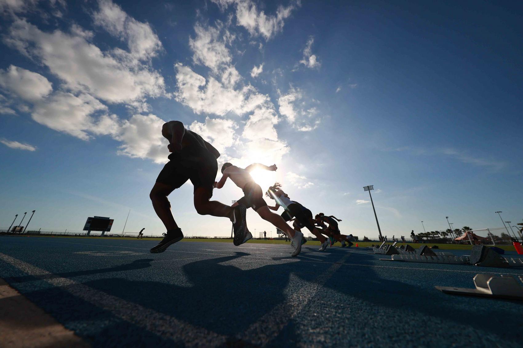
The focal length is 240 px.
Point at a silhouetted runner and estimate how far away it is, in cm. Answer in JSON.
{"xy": [201, 177], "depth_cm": 196.1}
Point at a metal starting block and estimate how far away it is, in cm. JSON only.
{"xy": [430, 258], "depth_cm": 189.0}
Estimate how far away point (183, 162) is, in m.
1.90
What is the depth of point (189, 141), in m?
1.97
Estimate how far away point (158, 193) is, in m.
1.87
